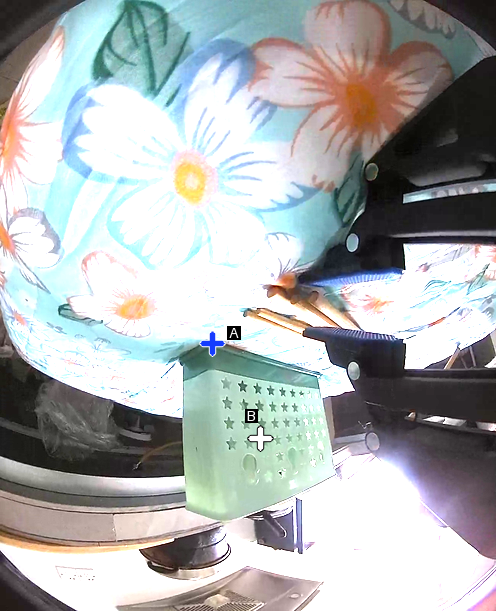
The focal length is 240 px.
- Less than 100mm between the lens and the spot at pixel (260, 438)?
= no
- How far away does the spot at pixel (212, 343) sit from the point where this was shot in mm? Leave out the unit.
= 182
